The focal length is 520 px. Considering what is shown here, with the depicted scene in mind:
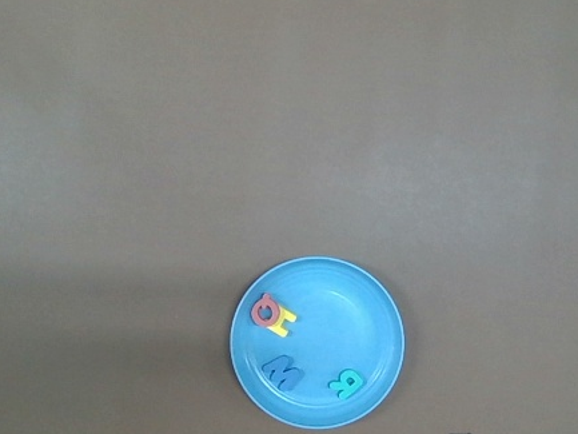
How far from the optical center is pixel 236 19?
62.2 centimetres

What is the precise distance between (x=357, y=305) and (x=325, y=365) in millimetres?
80

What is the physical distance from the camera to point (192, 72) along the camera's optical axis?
0.624 meters

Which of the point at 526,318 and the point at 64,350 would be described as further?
the point at 64,350

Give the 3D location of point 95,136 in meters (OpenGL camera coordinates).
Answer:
(-0.226, 0.093, -0.632)

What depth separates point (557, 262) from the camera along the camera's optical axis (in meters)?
0.578

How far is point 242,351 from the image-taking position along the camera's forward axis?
59.2 centimetres

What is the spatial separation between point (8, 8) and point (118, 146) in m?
0.205

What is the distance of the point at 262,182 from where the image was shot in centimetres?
61.2

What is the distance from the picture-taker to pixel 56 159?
635 mm

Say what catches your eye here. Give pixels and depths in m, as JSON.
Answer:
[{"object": "blue plate", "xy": [362, 313], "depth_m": 0.592}]

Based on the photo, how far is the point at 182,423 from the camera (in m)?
0.611

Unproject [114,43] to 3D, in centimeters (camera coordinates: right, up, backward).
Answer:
(-20.2, 20.1, -63.4)

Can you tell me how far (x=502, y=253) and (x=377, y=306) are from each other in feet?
0.525

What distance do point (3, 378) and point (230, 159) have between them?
14.93 inches

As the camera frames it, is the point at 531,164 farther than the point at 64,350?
No

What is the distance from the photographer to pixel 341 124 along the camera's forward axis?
60.6cm

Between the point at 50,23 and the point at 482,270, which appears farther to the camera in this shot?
the point at 50,23
